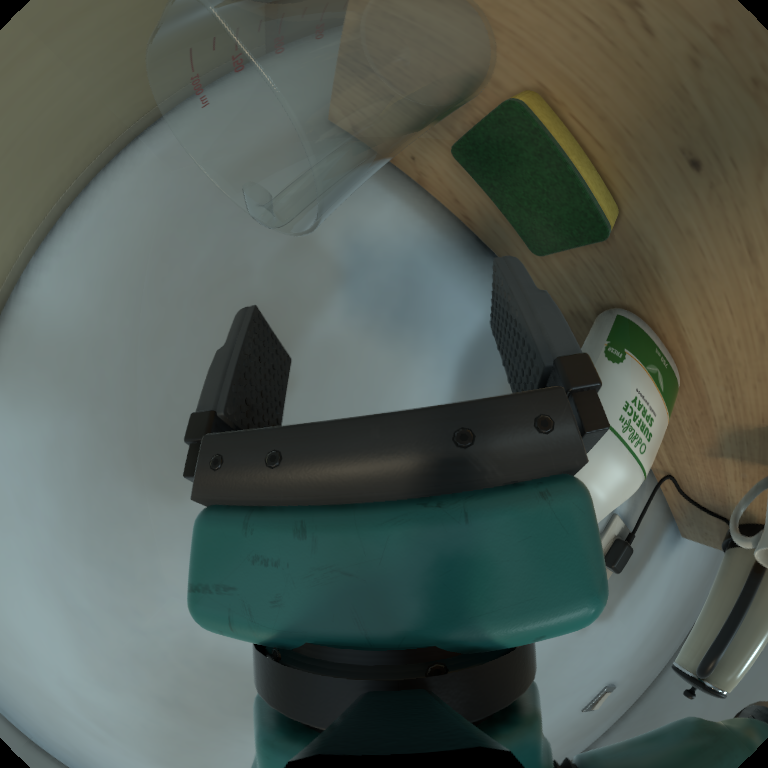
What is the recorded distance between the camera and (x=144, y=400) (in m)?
0.193

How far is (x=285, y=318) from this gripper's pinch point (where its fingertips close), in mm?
117

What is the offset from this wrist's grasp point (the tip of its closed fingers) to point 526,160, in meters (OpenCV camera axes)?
(0.080, -0.091, 0.000)

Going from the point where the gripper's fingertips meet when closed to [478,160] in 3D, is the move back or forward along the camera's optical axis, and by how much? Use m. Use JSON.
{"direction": "forward", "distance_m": 0.022}

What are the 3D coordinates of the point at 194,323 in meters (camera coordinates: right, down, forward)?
(-0.142, -0.045, 0.204)

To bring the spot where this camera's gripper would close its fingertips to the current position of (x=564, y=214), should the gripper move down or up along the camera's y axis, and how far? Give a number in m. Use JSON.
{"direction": "up", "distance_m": 0.067}

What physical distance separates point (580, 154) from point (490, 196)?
66 millimetres

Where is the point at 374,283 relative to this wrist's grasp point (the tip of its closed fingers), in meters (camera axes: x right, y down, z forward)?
(-0.005, -0.048, 0.107)

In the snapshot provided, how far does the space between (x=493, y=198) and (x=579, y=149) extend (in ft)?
0.218

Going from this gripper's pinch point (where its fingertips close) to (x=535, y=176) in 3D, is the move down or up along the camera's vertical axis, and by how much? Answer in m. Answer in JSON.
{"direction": "up", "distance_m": 0.085}

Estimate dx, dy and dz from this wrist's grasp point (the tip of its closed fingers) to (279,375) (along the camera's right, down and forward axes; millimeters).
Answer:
(-44, 26, 6)

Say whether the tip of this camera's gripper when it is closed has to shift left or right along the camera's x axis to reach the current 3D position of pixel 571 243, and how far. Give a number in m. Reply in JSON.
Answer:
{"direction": "right", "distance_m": 0.116}

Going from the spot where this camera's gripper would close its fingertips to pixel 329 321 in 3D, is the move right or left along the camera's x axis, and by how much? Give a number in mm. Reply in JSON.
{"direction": "left", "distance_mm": 38}

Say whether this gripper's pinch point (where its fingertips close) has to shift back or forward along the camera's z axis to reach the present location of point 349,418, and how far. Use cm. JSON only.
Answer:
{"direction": "back", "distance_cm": 5.6}

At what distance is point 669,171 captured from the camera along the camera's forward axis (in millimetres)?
88

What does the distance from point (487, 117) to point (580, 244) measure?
91 millimetres

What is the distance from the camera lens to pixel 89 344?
18.0cm

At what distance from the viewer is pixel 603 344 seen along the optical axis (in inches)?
7.29

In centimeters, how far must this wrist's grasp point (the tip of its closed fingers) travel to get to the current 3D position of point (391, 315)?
11.3

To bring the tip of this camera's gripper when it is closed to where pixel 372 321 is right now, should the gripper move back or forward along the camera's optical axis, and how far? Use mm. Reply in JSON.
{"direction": "forward", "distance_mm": 107}
